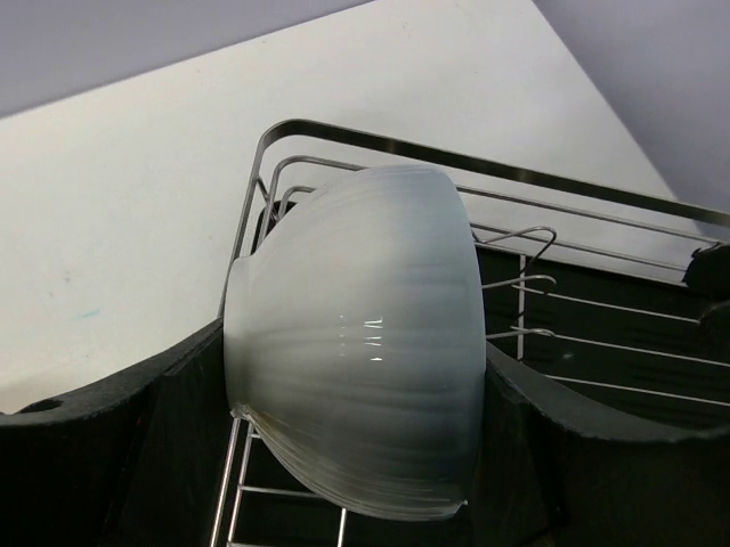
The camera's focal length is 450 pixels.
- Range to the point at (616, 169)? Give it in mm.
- 435 mm
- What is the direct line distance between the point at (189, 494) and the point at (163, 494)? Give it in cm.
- 1.4 cm
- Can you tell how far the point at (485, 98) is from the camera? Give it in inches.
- 17.0 in
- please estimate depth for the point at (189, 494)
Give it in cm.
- 10.3 cm
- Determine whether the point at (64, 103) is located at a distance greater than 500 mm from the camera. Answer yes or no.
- no
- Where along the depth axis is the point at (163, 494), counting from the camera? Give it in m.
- 0.090 m
